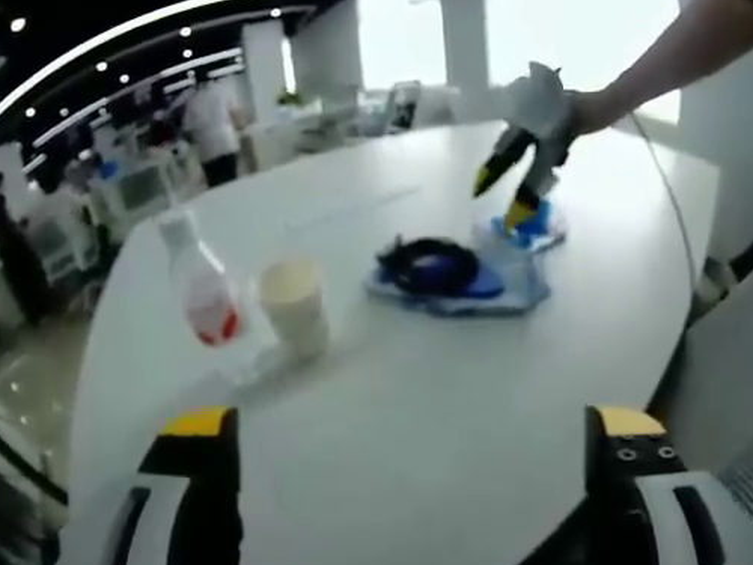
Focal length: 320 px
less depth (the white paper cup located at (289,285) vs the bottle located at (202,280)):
The bottle.
